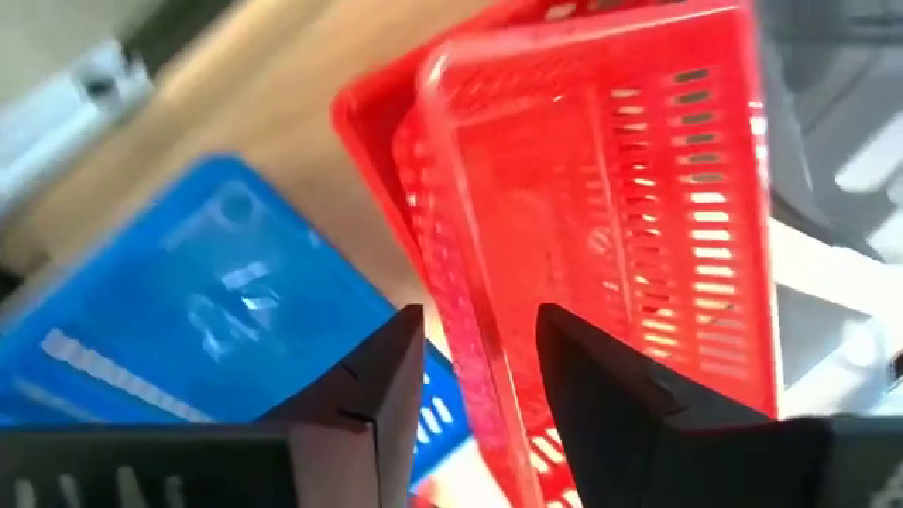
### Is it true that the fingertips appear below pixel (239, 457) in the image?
No.

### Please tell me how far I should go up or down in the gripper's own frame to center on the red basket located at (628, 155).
27 mm up.

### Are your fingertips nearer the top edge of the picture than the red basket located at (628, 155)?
No.

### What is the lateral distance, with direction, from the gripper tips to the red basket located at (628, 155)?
61 mm right.

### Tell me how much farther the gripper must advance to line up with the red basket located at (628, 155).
93 mm.

